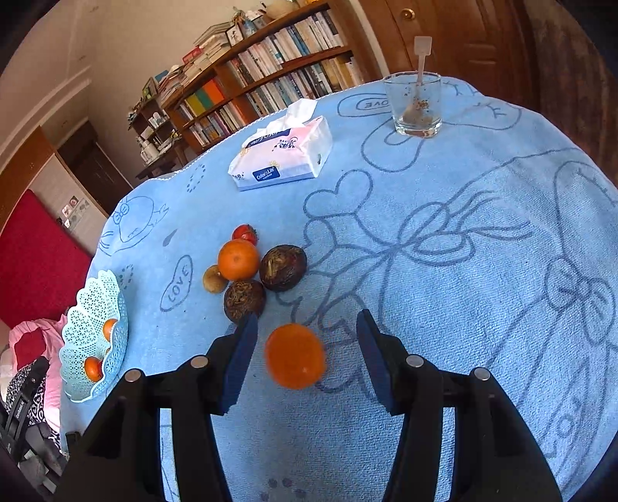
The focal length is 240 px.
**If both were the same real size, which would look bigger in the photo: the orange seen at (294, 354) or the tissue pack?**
the orange

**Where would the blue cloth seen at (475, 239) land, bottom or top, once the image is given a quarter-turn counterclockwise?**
top

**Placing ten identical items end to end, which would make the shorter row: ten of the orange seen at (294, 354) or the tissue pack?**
the orange

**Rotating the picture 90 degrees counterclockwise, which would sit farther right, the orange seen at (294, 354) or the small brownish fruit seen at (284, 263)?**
the orange

